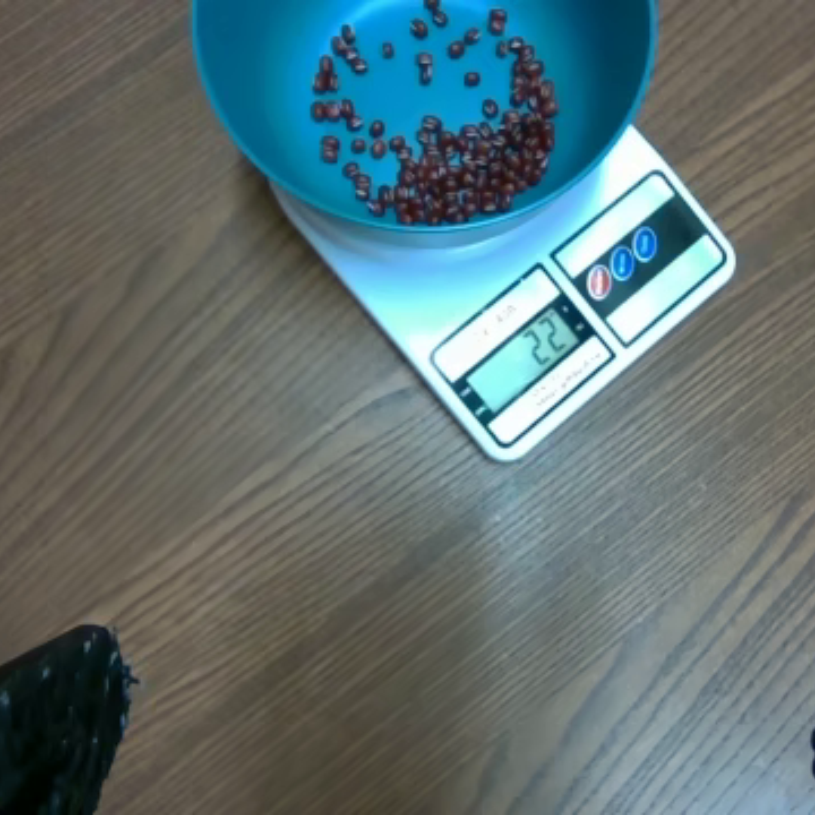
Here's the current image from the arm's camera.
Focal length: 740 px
- If I wanted my jaws lined up with the blue bowl at (263, 37), how far would I slide sideways in mm?
- left: 90 mm
- If I wanted my jaws lined up with the white scale at (524, 306), how far would I slide sideways in mm?
- right: 17 mm
- How far forward, along the gripper's axis, is the white scale at (524, 306) from the tips of the jaws in mm?
- 251 mm
- If we only count the gripper's forward direction, how far is the blue bowl at (263, 37) from the fingertips in mm?
- 262 mm
